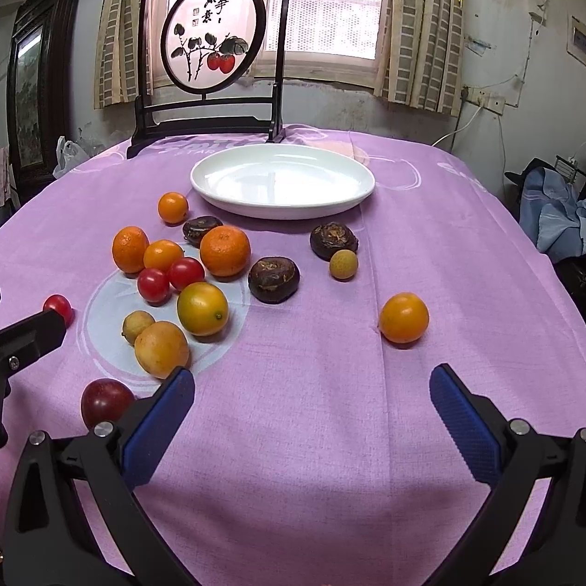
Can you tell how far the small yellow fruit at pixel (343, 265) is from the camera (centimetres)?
About 25cm.

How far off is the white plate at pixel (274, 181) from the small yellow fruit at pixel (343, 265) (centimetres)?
About 22cm.

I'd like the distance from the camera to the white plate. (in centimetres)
About 39cm.

